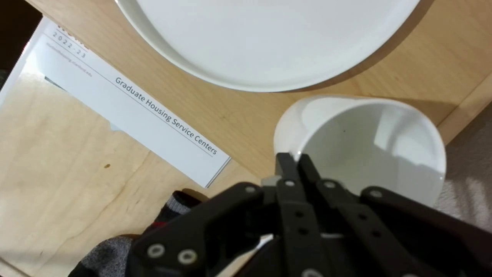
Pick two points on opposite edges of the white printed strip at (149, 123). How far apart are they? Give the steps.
True span ≈ 21.6 cm
Edge pixels: (38, 40), (217, 174)
Span in the image = √((217 - 38)² + (174 - 40)²) = 224 px
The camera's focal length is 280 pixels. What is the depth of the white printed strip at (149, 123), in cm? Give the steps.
Depth = focal length × true span / span in the image = 280 × 21.6 / 224 = 27.0 cm
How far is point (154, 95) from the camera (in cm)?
25.3
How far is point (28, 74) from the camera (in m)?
0.28
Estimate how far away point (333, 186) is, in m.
0.13
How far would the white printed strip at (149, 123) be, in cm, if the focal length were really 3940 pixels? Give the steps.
Depth = focal length × true span / span in the image = 3940 × 21.6 / 224 = 379.9 cm
